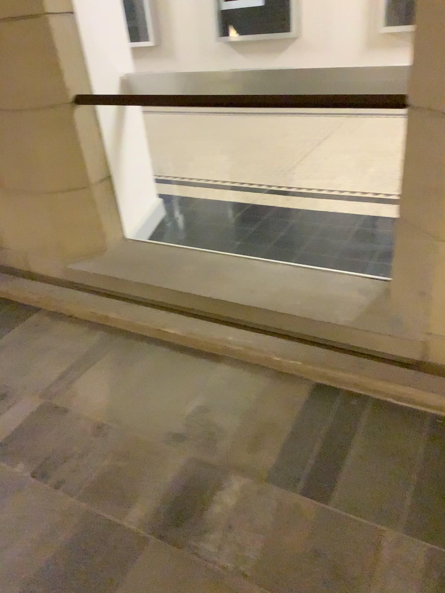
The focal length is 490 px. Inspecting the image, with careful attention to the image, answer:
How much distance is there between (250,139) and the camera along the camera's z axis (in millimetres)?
4746

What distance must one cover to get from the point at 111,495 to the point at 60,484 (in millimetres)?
192

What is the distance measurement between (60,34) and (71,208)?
32.4 inches

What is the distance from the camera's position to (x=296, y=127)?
190 inches

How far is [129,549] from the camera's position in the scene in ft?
4.65

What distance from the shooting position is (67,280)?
2762 mm

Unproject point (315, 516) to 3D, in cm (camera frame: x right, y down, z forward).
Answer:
(27, 66, 144)

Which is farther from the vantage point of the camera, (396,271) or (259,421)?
(396,271)

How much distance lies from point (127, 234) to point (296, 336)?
4.20ft

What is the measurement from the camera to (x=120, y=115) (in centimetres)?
269

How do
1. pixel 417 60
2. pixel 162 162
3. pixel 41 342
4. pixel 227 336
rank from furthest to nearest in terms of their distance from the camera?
pixel 162 162 > pixel 41 342 > pixel 227 336 > pixel 417 60

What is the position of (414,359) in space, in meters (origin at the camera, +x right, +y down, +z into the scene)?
(0.76, 0.27, 1.93)

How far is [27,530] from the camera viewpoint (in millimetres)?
1502

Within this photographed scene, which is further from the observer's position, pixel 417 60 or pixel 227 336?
pixel 227 336

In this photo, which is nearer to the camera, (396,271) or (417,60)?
(417,60)

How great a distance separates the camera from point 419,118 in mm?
1661

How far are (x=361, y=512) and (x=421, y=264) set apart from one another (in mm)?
912

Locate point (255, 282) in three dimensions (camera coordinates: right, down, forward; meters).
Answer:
(0.16, -0.04, 2.35)

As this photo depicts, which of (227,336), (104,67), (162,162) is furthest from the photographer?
(162,162)

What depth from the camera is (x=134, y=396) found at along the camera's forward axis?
6.42 feet

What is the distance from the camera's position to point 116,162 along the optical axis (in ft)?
8.87

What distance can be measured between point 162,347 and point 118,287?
548mm

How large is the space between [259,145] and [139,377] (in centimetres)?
314
